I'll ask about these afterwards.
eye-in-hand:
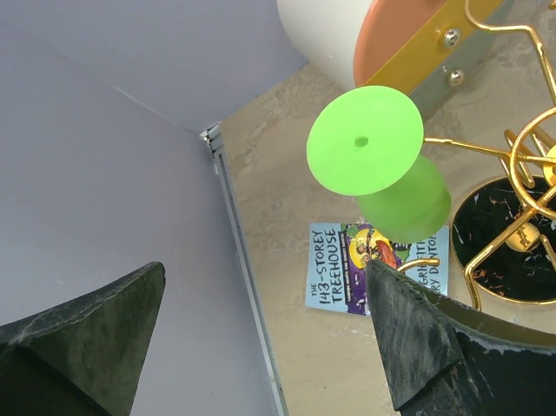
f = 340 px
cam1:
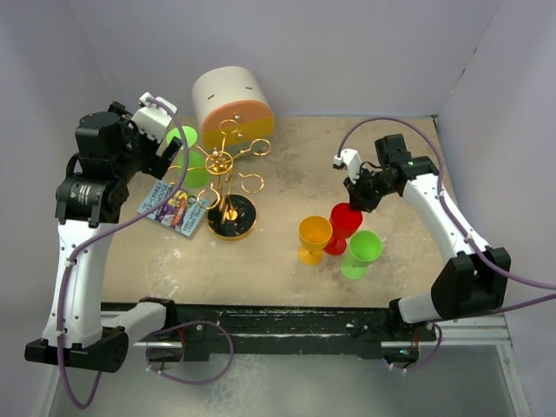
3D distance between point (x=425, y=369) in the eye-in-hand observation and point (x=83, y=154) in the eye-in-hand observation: 51 centimeters
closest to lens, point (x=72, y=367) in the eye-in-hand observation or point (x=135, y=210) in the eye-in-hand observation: point (x=72, y=367) in the eye-in-hand observation
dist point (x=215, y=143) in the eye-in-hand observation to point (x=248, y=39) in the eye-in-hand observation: 24 centimeters
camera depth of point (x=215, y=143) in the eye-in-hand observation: 74 centimeters
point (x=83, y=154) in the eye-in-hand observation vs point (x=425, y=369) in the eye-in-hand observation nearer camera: point (x=425, y=369) in the eye-in-hand observation
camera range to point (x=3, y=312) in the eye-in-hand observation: 31 centimeters
